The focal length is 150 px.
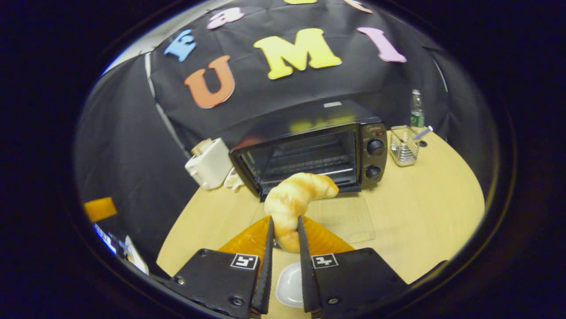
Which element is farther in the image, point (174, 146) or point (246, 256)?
point (174, 146)

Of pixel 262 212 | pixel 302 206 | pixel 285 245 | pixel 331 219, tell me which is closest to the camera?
pixel 285 245

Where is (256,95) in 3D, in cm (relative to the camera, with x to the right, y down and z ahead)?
(-13.8, -38.1, 63.0)

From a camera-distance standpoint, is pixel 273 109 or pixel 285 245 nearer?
pixel 285 245

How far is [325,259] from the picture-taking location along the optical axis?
6.1 centimetres

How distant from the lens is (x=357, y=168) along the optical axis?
30.6cm

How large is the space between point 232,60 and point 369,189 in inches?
33.86

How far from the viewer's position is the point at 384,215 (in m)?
0.24

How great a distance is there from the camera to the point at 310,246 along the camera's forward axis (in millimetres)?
84

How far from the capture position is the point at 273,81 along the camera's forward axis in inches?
22.90

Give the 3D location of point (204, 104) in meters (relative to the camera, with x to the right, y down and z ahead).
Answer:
(-0.448, -0.366, 0.641)

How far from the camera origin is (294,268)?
210mm

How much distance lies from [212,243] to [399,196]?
0.55 m

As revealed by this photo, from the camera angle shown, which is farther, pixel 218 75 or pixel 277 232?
pixel 218 75

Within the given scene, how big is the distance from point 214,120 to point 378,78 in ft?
2.95

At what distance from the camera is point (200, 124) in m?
0.69

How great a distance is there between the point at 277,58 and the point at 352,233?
79.8 centimetres

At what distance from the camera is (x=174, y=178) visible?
735 millimetres

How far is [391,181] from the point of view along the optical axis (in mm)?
313

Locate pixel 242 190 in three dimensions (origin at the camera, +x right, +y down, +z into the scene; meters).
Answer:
(-0.156, 0.121, 0.512)

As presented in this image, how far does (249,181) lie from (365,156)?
30.2cm

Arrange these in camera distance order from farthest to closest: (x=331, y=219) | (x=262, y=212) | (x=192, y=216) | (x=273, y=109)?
(x=273, y=109)
(x=192, y=216)
(x=262, y=212)
(x=331, y=219)

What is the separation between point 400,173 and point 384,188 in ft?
0.28
